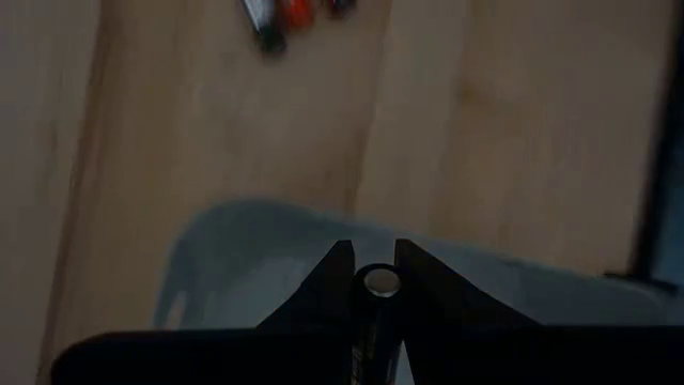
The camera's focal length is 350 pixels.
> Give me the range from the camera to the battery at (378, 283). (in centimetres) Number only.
8.3
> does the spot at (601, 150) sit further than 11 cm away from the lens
yes
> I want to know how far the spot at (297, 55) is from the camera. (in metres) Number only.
0.181
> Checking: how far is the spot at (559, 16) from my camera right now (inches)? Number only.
8.4
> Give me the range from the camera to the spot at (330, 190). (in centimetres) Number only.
18.9
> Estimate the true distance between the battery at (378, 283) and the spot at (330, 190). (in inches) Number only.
4.3
